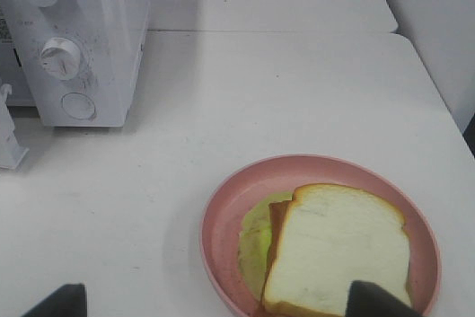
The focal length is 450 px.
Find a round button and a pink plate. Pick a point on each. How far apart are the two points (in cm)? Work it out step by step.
Round button: at (77, 105), depth ≈ 49.0 cm
Pink plate: at (285, 172), depth ≈ 46.6 cm
Difference across the image ≈ 23.4 cm
Depth difference = 49.0 - 46.6 = 2.4 cm
Distance = √(difference across the image² + depth difference²) = √(23.4² + 2.4²) = 23.5 cm
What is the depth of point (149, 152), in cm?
50.9
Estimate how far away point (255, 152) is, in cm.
51.1
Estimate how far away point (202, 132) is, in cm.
53.3
